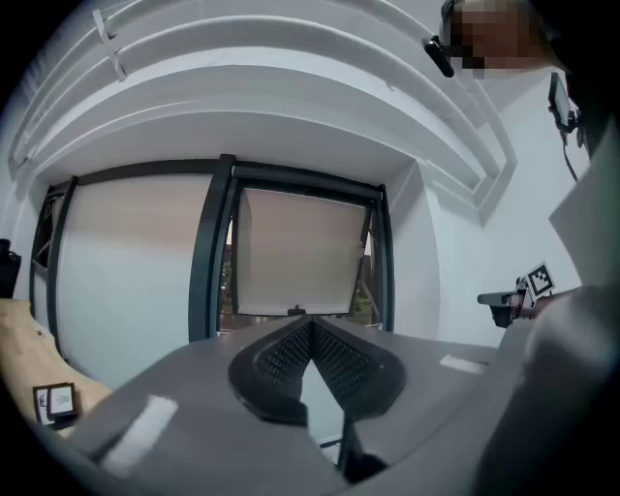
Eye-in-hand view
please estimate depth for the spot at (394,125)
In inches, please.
The depth is 22.9 inches.
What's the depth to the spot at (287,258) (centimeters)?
The camera is 89.6 centimeters from the spot at (287,258).
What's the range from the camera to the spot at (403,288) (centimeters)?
Estimated at 66.3 centimeters.
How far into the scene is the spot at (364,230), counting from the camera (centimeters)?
Depth: 96.3 centimeters.
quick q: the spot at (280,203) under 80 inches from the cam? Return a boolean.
true
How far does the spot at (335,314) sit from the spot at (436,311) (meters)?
Approximately 0.697 meters.
